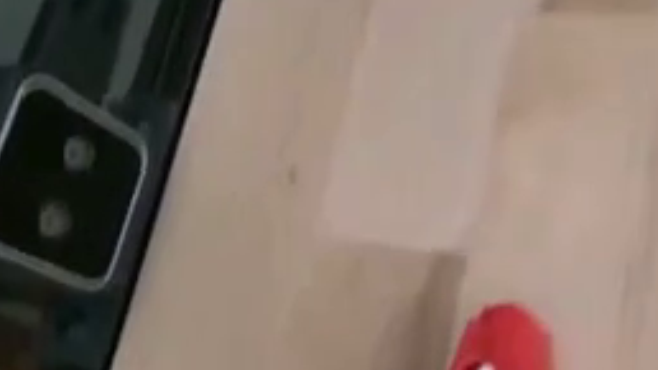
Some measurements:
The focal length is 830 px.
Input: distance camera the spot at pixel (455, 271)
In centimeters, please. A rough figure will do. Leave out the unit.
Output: 21
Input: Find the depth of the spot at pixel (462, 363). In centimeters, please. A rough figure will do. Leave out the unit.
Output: 18
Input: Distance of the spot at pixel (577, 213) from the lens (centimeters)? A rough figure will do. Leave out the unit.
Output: 20
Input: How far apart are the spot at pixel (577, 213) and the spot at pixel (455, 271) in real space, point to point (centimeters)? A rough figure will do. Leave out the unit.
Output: 3
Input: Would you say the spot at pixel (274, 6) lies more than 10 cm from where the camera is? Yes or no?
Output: Yes
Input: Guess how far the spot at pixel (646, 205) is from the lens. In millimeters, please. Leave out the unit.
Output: 191
